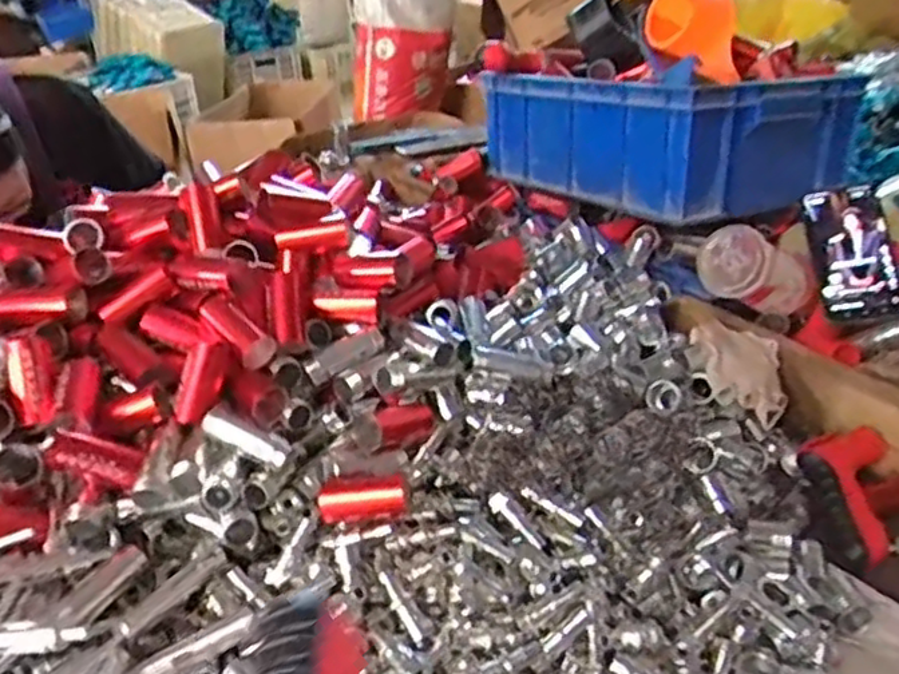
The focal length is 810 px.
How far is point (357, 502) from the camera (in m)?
0.57
